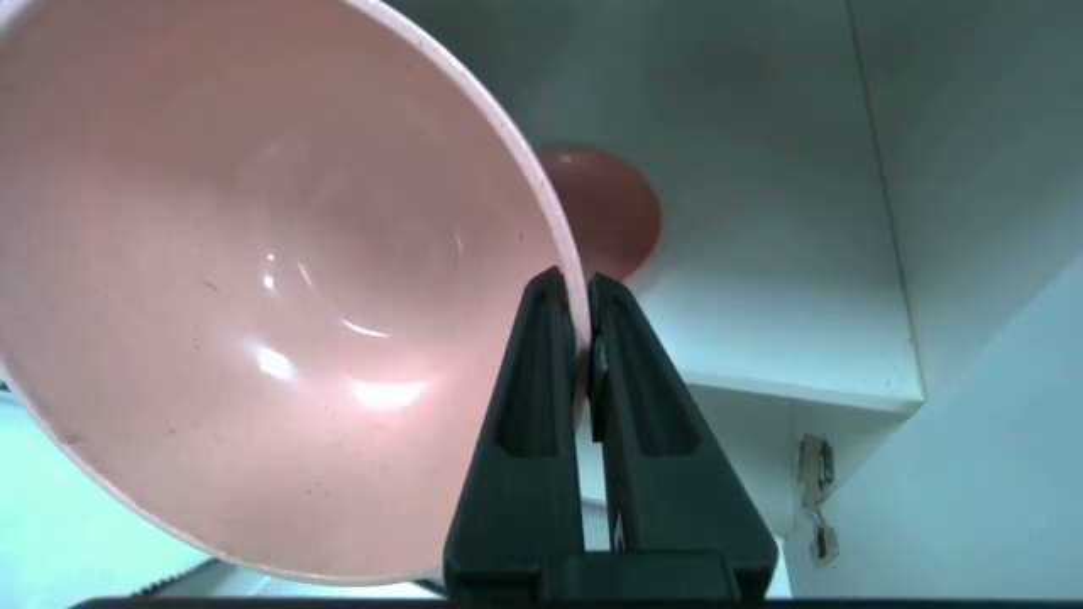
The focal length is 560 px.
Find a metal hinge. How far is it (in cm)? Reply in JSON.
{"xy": [814, 447], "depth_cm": 45.6}
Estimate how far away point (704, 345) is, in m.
0.34
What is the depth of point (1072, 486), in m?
0.20
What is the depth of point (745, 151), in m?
0.42
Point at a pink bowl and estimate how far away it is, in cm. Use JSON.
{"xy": [283, 225], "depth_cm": 16.6}
